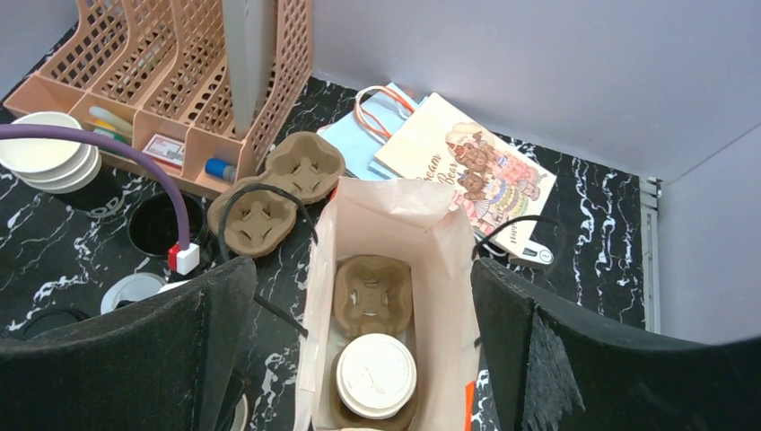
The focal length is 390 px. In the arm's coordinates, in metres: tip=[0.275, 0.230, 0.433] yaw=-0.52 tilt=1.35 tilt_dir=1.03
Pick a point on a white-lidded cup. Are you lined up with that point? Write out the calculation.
White-lidded cup: pixel (376, 372)
Spot straight below the gripper: (345, 365)
Error right in the image: about 0.035 m
Error up in the image: about -0.007 m
Image right, in the arm's axes = (cos(yaw), sin(yaw)) = (cos(-0.52), sin(-0.52)) = (0.868, -0.497)
Image up, in the arm's axes = (-sin(yaw), cos(yaw)) = (0.497, 0.868)
Move = error right * image right + error up * image up = 0.035 * (0.868, -0.497) + (-0.007) * (0.497, 0.868) = (0.027, -0.023) m
New position = tip + move = (0.275, 0.230) + (0.027, -0.023) = (0.302, 0.207) m
Distance to move = sqrt(0.027^2 + (-0.023)^2) = 0.035 m
Lined up (within 0.02 m)? 0.035 >= 0.02, so no
